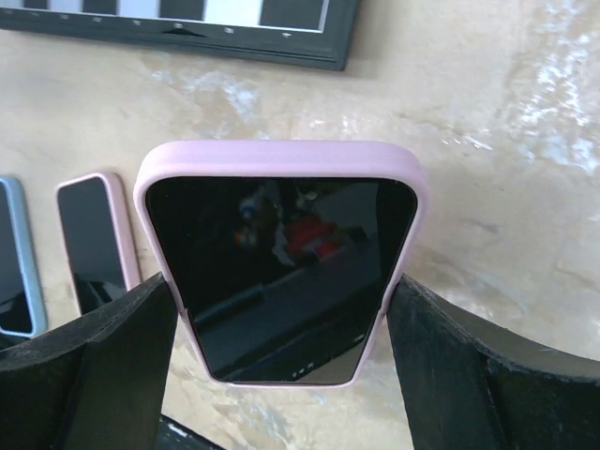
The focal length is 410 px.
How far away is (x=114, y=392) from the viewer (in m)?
0.088

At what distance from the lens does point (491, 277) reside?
0.615 feet

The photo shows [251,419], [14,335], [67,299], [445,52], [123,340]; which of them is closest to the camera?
[123,340]

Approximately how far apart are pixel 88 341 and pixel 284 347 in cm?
9.0

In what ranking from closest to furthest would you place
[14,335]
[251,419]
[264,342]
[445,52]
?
1. [264,342]
2. [445,52]
3. [251,419]
4. [14,335]

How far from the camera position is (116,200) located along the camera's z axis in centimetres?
28.9

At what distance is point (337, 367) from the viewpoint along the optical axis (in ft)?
0.571

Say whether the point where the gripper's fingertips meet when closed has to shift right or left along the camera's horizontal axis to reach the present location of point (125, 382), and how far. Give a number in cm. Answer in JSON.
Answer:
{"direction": "left", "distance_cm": 3.4}

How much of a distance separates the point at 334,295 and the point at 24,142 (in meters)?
0.348

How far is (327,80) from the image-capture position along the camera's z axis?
0.211 meters

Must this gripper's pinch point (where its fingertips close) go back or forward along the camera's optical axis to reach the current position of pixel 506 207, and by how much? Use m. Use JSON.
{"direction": "forward", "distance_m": 0.033}

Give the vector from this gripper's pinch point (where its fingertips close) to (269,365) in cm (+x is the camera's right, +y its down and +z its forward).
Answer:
(-0.6, 3.1, 2.3)

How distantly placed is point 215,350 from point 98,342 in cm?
8.1

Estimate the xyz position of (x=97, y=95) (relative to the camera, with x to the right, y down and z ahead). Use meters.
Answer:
(-0.151, -0.096, 0.296)

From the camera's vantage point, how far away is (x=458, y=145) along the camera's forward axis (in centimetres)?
18.6

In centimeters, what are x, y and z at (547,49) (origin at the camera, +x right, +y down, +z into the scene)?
(9.9, -7.1, 16.6)

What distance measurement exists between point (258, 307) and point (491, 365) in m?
0.081

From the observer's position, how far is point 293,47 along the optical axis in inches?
7.69

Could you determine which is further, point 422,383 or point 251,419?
point 251,419

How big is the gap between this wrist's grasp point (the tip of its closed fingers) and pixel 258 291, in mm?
19

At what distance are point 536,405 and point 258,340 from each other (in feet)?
0.357

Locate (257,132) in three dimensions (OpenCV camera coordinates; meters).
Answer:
(-0.025, -0.053, 0.236)

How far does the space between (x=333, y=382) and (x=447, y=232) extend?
87 millimetres

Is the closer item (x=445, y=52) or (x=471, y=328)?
(x=471, y=328)

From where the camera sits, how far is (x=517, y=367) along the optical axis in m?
0.067

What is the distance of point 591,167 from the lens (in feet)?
0.540
